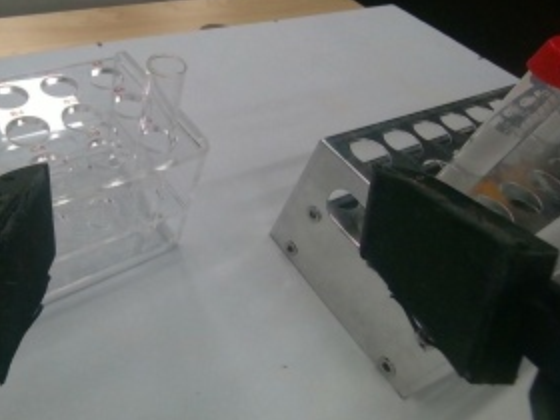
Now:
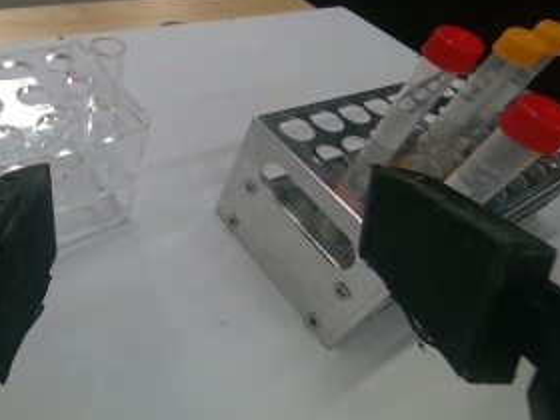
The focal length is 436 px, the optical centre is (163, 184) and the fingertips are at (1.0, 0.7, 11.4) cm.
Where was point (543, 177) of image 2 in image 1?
out of view
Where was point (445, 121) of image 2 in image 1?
[537, 140]
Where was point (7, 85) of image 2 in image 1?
[51, 104]
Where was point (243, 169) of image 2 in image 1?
[305, 193]
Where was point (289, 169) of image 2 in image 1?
[358, 194]
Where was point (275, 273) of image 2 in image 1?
[340, 309]
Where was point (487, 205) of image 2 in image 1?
out of view
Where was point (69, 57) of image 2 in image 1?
[115, 71]
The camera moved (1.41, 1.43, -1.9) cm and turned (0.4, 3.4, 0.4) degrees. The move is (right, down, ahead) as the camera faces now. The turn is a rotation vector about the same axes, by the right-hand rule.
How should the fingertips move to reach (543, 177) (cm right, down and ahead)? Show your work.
Same point in image 1: out of view, so can't triangulate
Depth ≈ 23.4 cm
Right of the camera ≈ 20.6 cm
Down from the camera ≈ -0.4 cm
From the fingertips = (right, down, depth) − fingertips = (20.6, -0.4, 23.4) − (1.0, 0.7, 11.4) = (19.6, -1.1, 12.0) cm
Between the fingers? no
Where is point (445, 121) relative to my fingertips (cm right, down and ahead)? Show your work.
Same point in image 1: (537, 140)
Lens distortion: small
Without the rotation = (537, 140) rotated by (-0.4, -3.4, -0.4) degrees = (494, 143)
Shift in x = 494 − 445 = 49 px
Pixels from centre = 494 − 163 = 331 px
Depth = (focal length × move right − pixels from centre × move ahead) / shift = (436 × 1.41 − 331 × (-1.9)) / 49 = (614.76 − (-628.9)) / 49 = 1243.66 / 49 = 25.4 cm
Right of the camera = (x − centre x) × depth / focal length = (445 − 163) × 25.4 / 436 = 16.4 cm
Down from the camera = (y − centre y) × depth / focal length = (121 − 184) × 25.4 / 436 = -3.7 cm
From the fingertips = (right, down, depth) − fingertips = (16.4, -3.7, 25.4) − (1.0, 0.7, 11.4) = (15.4, -4.4, 14.0) cm
Between the fingers? no
